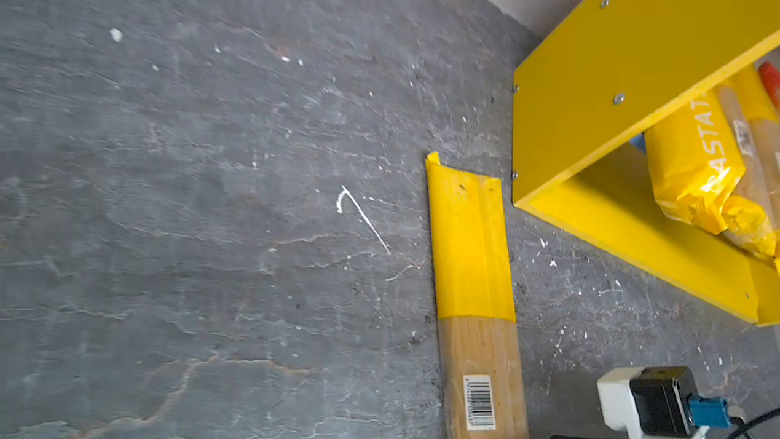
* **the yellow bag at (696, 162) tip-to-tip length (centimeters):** 9.6
